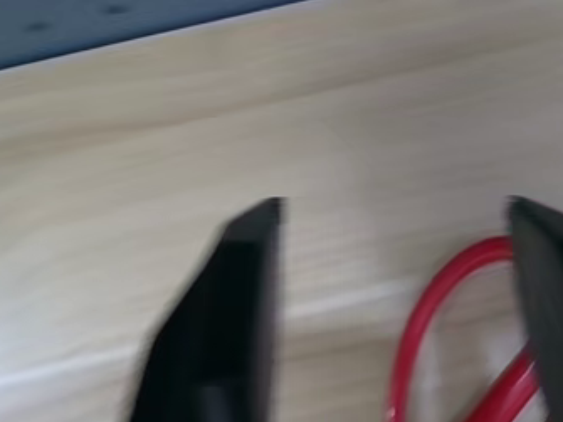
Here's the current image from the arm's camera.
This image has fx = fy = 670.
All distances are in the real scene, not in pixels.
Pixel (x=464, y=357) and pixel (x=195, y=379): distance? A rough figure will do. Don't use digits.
five inches
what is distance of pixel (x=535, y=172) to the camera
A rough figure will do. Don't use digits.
eight inches
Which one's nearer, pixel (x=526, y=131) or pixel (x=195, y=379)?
pixel (x=195, y=379)
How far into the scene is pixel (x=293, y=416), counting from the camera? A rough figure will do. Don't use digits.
eight inches
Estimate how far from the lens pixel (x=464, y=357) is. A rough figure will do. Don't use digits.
seven inches
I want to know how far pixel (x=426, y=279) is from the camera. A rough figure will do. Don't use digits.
eight inches
